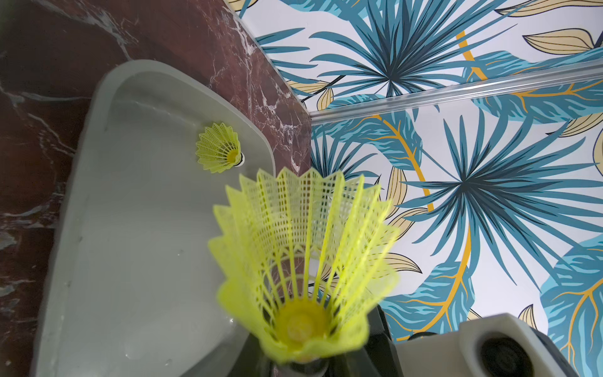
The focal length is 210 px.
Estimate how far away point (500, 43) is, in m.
0.49
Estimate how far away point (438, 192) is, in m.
0.63
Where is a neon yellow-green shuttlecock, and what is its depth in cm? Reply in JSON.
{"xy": [218, 145], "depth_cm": 31.4}
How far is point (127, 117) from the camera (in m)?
0.21
